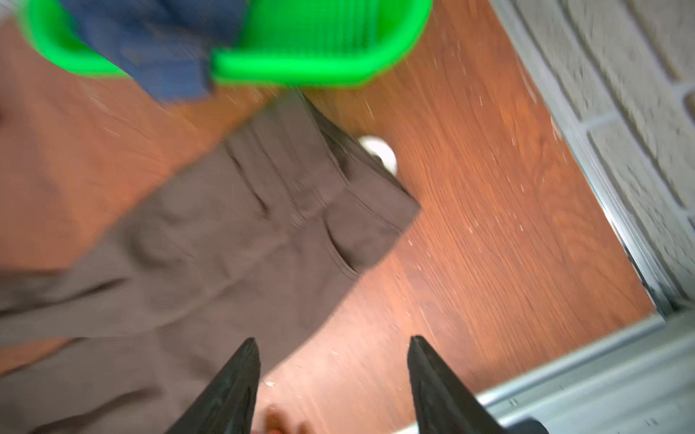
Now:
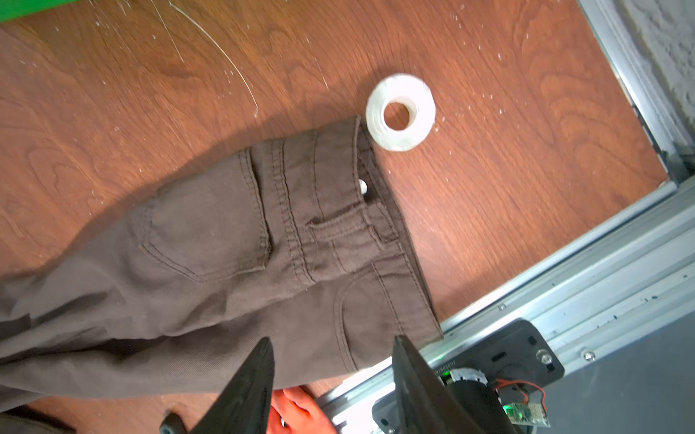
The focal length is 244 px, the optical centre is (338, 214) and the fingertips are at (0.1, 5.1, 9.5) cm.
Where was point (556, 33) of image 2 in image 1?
[564, 183]
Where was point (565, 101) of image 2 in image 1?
[571, 231]
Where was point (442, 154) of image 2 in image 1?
[473, 250]
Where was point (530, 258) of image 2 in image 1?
[542, 357]
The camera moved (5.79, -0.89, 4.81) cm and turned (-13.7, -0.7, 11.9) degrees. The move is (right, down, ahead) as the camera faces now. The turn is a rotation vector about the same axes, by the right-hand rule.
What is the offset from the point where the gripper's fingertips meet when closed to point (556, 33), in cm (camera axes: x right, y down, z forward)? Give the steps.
Same point in image 1: (564, 183)
Lens distortion: small, but non-square pixels can throw off triangulation
Depth ≈ 19.2 cm
Right of the camera ≈ 17.3 cm
Down from the camera ≈ -13.3 cm
From the fingertips = (right, down, depth) − fingertips = (17.3, -13.3, 19.2) − (0.1, 5.1, 9.5) = (17.2, -18.4, 9.7) cm
Between the fingers? no
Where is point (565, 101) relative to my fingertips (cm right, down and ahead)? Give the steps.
Same point in image 1: (571, 231)
Lens distortion: small, but non-square pixels can throw off triangulation
Depth ≈ 20.2 cm
Right of the camera ≈ 18.9 cm
Down from the camera ≈ -8.8 cm
From the fingertips = (right, down, depth) − fingertips = (18.9, -8.8, 20.2) − (0.1, 5.1, 9.5) = (18.8, -13.9, 10.7) cm
Between the fingers? no
